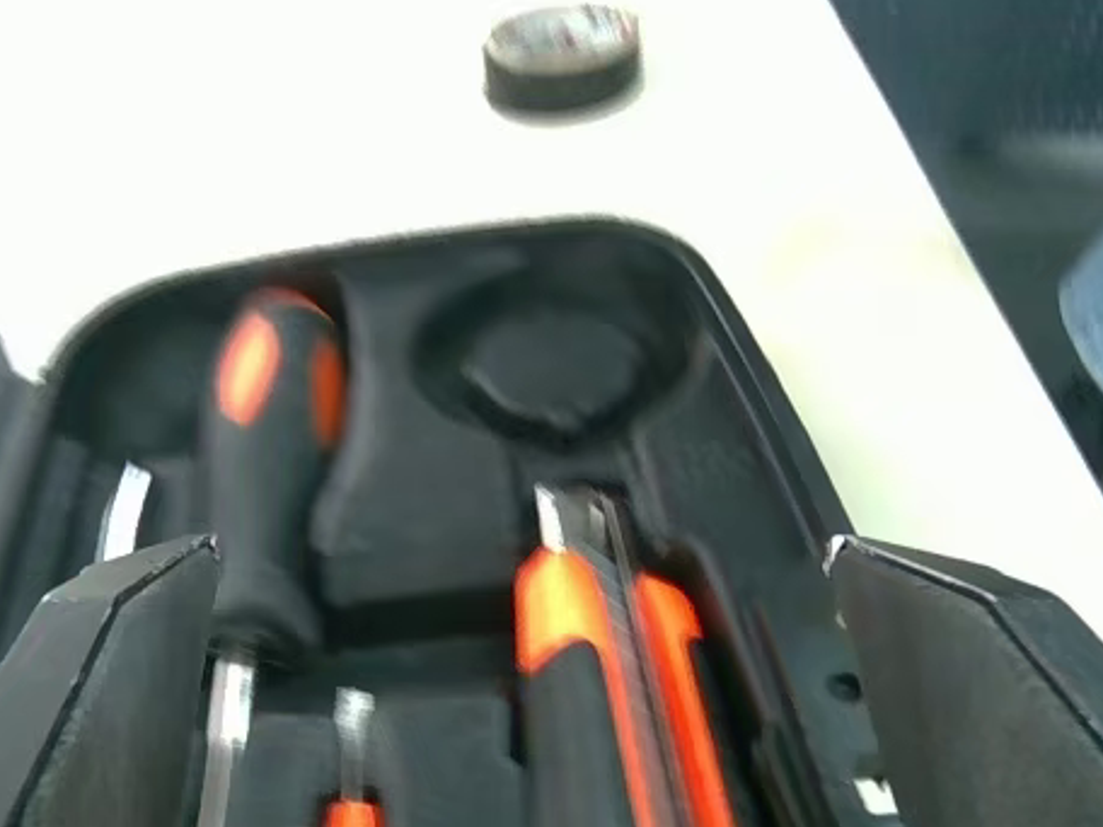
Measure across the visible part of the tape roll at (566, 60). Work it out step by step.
Real size ≈ 4.7 cm
Edge pixels: (484, 60), (639, 60)
Size in the image = 639 − 484 = 155 px
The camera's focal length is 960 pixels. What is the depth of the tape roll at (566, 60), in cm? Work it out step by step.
Distance = focal length × real size / size in the image = 960 × 4.7 / 155 = 29.1 cm
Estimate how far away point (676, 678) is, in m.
0.137
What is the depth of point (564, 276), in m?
0.200
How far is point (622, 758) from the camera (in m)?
0.126
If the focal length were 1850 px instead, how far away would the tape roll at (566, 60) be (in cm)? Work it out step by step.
Distance = focal length × real size / size in the image = 1850 × 4.7 / 155 = 56.1 cm
